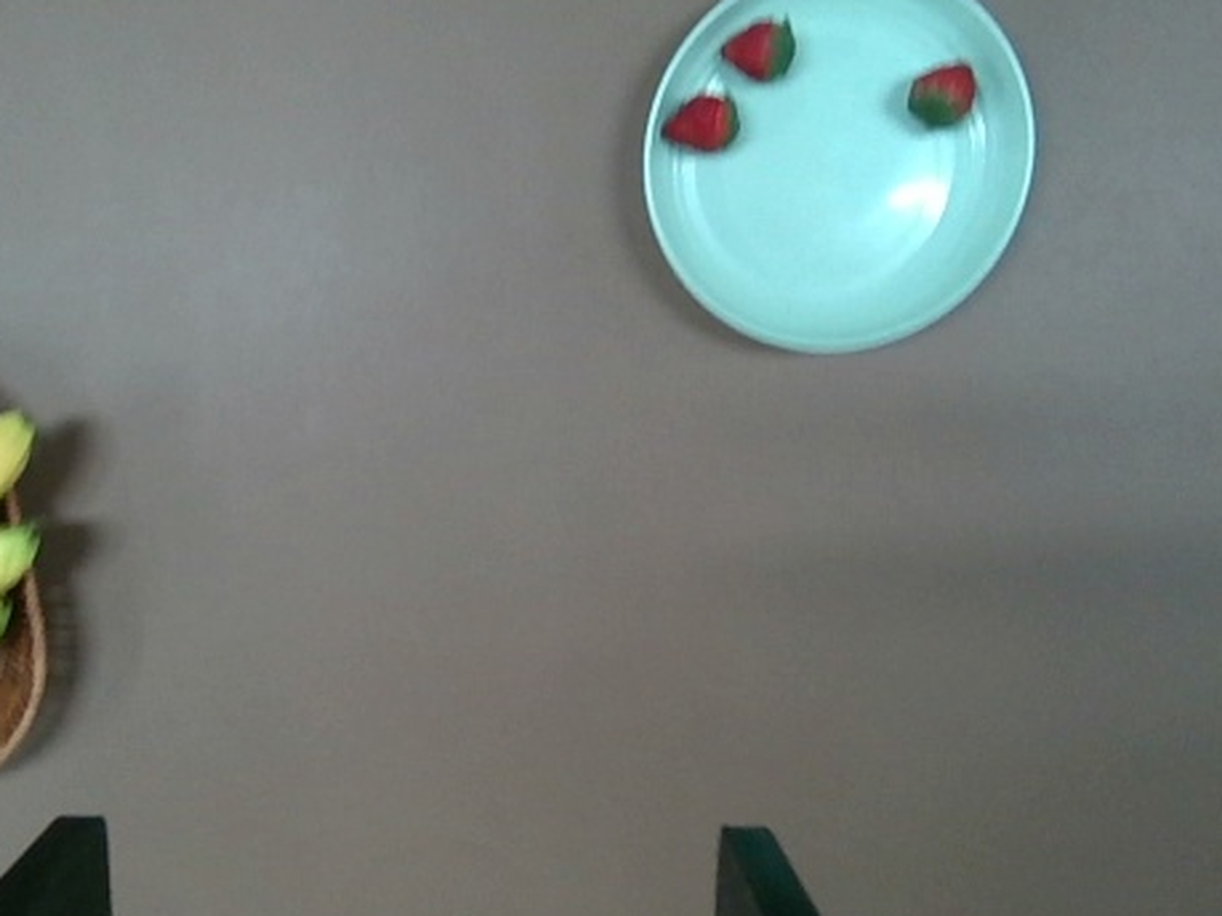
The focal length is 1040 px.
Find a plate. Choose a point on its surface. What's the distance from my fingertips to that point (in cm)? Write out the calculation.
Where the fingertips would meet: at (414, 883), depth ≈ 16.4 cm
Plate: at (847, 232), depth ≈ 56.0 cm
Ahead = object depth − fingertip depth = 56.0 − 16.4 = 39.6 cm
Right of the fingertips ≈ 21.1 cm
Down from the fingertips ≈ -20.4 cm
Distance = √(ahead² + right² + down²) = √(39.6² + 21.1² + (-20.4)²) = 49.3 cm
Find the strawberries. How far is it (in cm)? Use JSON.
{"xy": [698, 123], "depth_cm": 53.7}
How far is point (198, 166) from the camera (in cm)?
59.2
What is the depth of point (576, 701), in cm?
62.3
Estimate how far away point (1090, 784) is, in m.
0.60
